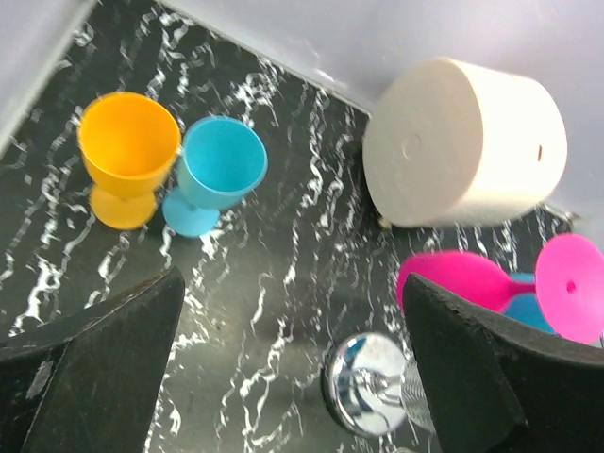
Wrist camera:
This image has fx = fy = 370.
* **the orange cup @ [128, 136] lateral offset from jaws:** Left 16 centimetres
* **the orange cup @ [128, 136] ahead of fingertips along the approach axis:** 22 centimetres
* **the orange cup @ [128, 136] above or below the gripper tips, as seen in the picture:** Above
